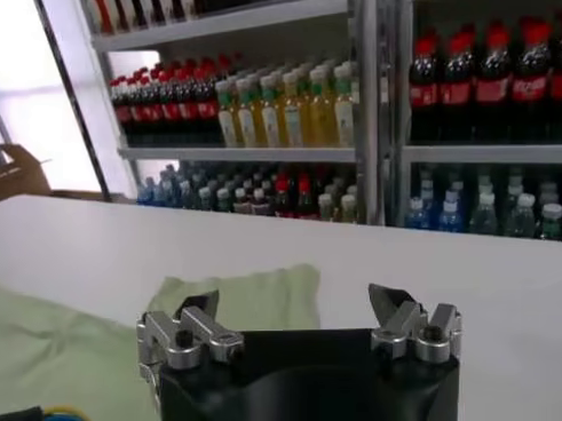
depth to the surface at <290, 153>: 1051 mm
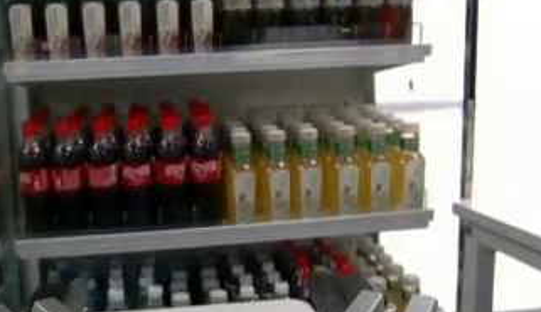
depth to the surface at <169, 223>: 1148 mm
